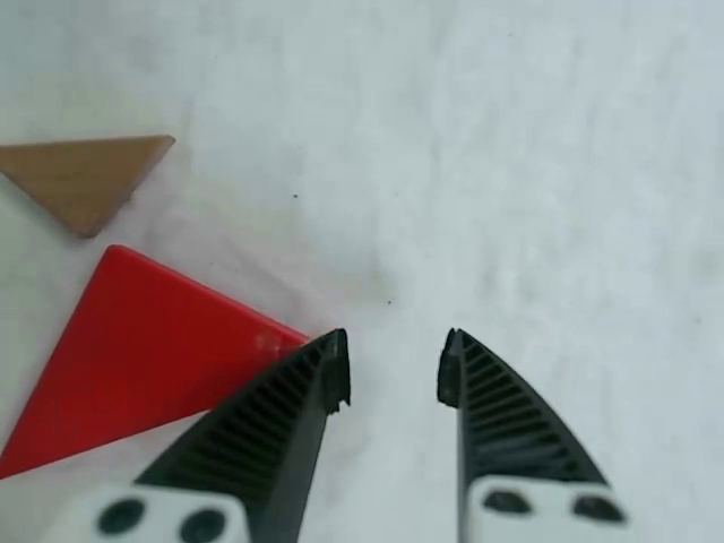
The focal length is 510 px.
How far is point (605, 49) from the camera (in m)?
0.163
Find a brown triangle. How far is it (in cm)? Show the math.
Location: (82, 181)
Edges: (86, 140), (92, 236)
Size in pixels = √((92 - 86)² + (236 - 140)²) = 96 px
Real size ≈ 2.7 cm
Distance = focal length · real size / size in pixels = 510 · 2.7 / 96 = 14.3 cm
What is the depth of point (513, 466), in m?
0.086
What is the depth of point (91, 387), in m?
0.141
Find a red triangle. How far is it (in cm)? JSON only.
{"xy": [154, 347], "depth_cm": 14.2}
